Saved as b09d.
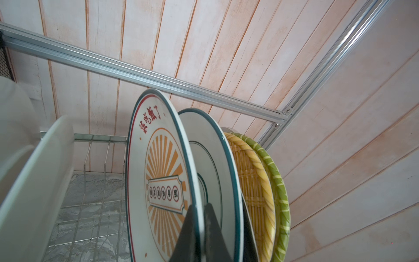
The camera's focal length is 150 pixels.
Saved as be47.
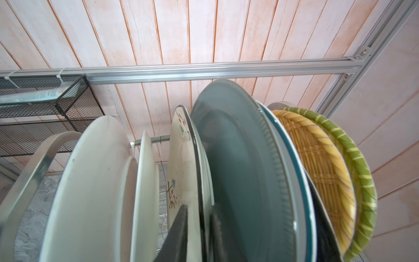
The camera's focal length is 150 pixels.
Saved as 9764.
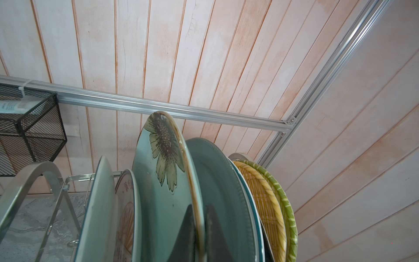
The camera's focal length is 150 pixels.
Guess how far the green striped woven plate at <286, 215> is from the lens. Approximately 195 mm.
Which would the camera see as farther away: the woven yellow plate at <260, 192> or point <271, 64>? My answer is point <271, 64>.
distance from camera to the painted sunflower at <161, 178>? About 148 mm.
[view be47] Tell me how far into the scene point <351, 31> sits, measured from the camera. I'd say 383 mm.
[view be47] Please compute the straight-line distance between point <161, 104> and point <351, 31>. Roughly 561 mm.
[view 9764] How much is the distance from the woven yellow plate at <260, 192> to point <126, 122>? Estimated: 427 mm.
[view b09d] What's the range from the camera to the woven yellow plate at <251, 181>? The camera is 154 mm from the woven yellow plate at <251, 181>.
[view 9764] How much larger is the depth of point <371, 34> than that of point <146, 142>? 233 mm.
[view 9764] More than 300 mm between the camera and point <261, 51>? Yep.
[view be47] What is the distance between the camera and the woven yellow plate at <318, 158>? It's about 145 mm away.
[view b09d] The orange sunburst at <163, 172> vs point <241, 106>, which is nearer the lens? It looks like the orange sunburst at <163, 172> is nearer.
